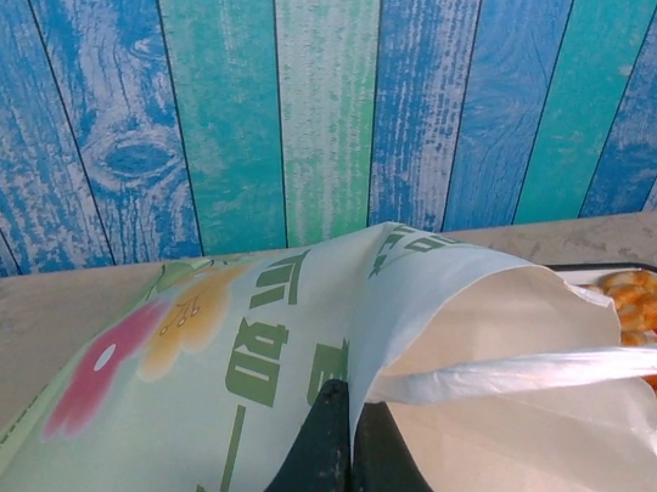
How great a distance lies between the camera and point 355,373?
91 mm

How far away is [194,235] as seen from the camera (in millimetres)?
526

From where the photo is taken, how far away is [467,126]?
0.502 metres

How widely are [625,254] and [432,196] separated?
0.758ft

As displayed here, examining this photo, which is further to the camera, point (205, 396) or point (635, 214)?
point (635, 214)

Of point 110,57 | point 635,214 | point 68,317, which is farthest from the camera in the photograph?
point 635,214

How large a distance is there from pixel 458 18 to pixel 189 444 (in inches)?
16.97

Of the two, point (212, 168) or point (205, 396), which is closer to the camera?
point (205, 396)

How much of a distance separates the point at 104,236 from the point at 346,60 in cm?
30.9

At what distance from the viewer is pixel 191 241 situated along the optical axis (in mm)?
530

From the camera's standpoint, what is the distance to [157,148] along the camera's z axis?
0.463 meters

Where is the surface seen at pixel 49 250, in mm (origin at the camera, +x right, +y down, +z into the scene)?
(-293, 5, 507)

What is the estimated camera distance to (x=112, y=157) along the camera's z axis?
0.460 metres

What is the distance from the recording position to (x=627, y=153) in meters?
0.558

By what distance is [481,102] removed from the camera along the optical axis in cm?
48.8

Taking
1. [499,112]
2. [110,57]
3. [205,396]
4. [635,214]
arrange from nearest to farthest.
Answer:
[205,396]
[110,57]
[499,112]
[635,214]

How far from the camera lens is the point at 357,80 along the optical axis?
1.493 feet

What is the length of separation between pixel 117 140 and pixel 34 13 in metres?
0.116

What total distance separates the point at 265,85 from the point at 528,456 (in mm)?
395

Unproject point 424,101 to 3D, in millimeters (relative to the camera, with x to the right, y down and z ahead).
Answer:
(97, -147, 478)

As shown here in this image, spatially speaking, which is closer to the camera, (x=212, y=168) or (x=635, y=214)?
(x=212, y=168)

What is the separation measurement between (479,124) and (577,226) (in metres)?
0.190

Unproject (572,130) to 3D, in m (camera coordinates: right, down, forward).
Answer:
(0.278, -0.132, 0.526)
